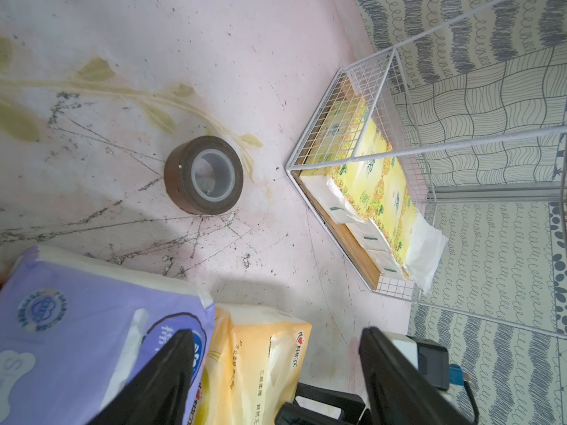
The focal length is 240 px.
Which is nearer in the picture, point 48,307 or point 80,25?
point 48,307

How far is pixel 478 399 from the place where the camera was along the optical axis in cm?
55.0

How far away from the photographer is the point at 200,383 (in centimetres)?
15.7

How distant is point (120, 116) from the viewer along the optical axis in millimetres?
157

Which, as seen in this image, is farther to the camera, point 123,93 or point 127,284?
point 123,93

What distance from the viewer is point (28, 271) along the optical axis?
0.09 m

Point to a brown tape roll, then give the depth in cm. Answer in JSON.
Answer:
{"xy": [204, 174], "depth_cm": 18.2}

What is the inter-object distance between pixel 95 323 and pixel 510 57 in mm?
657

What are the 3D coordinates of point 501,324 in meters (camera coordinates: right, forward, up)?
(0.515, 0.583, -0.248)

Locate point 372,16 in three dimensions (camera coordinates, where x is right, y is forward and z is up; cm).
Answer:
(16.5, 44.1, 34.3)

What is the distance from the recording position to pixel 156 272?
0.581ft

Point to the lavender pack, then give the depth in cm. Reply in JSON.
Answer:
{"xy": [63, 331], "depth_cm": 9.8}

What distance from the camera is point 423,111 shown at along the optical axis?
573mm

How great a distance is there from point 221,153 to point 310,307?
226 mm

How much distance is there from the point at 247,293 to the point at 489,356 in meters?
0.65

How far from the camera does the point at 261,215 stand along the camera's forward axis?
25.3cm

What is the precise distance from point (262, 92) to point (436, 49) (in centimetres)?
40.9

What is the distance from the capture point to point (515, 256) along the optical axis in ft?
2.06

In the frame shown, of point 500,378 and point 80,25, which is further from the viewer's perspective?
point 500,378
